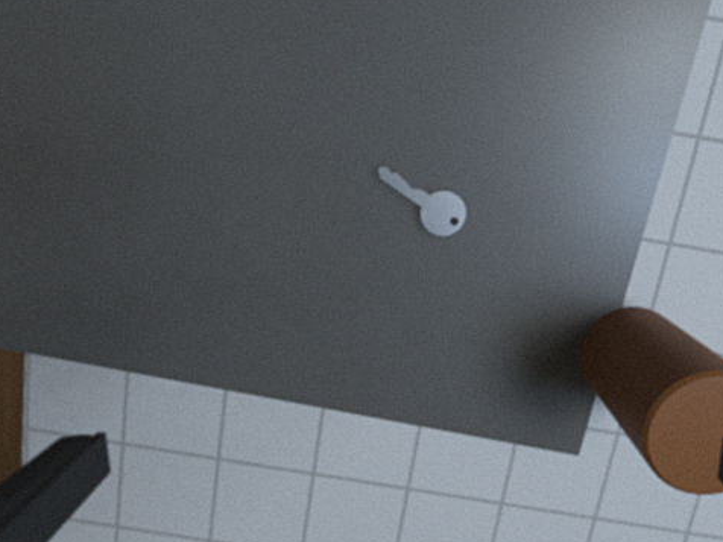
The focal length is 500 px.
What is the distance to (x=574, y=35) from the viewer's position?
200mm

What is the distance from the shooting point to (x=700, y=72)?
0.200 m

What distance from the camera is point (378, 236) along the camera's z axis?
9.14 inches

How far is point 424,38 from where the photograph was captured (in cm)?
20.7

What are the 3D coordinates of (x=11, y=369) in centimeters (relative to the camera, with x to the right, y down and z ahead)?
(-89.0, 24.8, 138.0)

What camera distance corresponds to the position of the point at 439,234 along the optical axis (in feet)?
0.740

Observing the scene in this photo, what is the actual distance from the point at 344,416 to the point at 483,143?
152mm

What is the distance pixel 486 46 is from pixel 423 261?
3.96 inches

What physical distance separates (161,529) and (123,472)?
3.8cm

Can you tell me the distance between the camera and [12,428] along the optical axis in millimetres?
1425

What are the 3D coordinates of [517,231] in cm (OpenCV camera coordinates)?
(7.3, -1.8, 22.5)

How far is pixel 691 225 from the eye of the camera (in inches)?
8.57

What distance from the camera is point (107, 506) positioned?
0.287 meters

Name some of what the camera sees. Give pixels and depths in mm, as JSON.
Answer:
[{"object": "key", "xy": [430, 204], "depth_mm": 222}, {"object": "cylinder", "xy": [673, 397], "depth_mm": 165}]
